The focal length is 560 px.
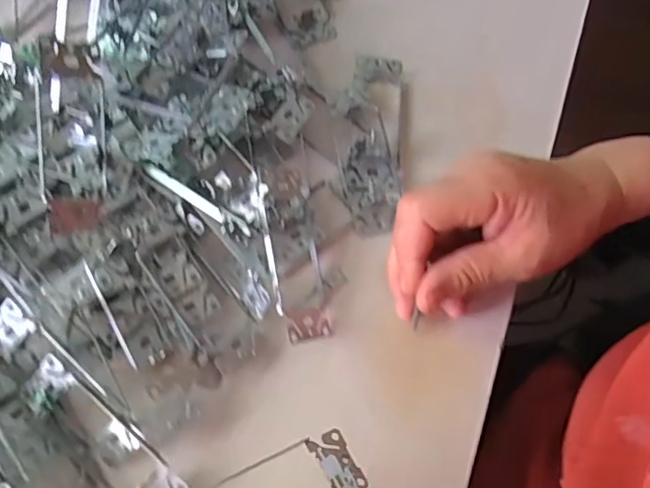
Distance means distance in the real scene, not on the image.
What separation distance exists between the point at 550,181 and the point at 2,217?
30.8 cm

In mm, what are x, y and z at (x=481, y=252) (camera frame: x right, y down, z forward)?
(86, 5, 307)

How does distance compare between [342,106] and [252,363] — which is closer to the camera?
[252,363]

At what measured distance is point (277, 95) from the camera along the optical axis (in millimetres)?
375

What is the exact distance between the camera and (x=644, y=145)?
0.341 metres

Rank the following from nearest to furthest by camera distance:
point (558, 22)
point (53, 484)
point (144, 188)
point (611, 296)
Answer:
point (53, 484) → point (144, 188) → point (611, 296) → point (558, 22)

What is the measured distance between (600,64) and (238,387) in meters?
0.784

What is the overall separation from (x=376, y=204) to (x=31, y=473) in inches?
9.97

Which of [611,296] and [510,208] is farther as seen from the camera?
[611,296]

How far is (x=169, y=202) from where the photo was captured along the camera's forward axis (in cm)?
33.9

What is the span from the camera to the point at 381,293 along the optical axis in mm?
353

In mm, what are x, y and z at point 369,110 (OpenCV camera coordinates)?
(30, -91, 385)

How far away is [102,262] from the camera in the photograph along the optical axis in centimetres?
31.9

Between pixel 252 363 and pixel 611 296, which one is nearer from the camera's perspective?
pixel 252 363

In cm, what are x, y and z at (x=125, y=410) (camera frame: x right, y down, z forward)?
(-11.0, 9.2, 30.1)

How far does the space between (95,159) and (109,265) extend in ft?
0.213

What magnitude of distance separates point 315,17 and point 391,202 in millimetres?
161

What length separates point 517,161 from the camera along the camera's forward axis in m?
0.310

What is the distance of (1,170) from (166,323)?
131 mm

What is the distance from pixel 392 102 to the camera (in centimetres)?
40.1

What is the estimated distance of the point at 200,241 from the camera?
0.343 metres

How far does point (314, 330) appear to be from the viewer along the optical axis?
0.333 metres

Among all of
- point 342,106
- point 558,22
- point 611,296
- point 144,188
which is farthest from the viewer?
point 558,22
